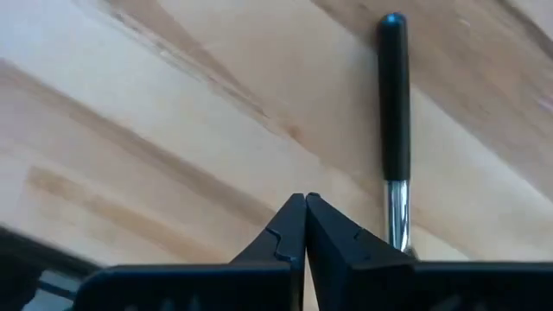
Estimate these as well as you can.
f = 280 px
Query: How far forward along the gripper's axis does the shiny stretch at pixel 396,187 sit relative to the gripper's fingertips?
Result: Roughly 2.2 centimeters
